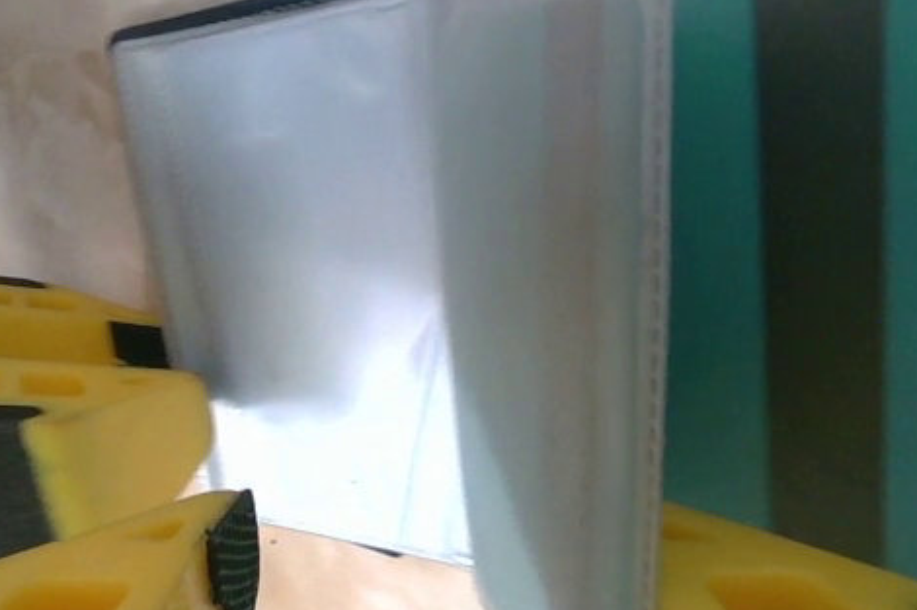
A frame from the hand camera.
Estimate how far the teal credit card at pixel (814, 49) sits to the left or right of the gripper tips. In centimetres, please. 4.6 right
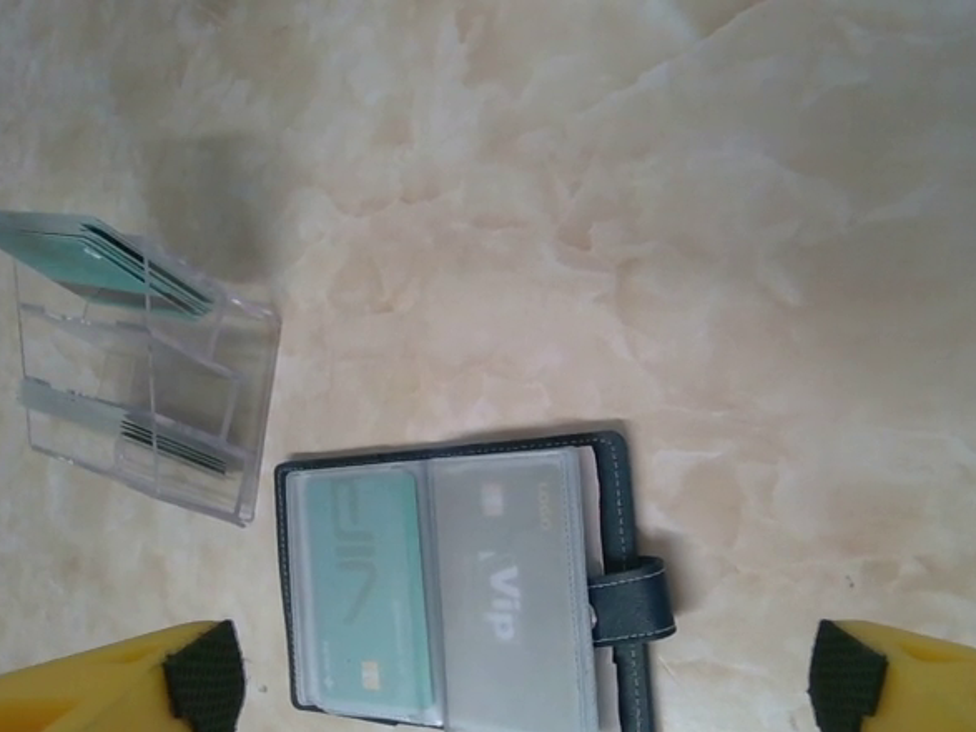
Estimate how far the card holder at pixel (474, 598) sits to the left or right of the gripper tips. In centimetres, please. 1.7 left
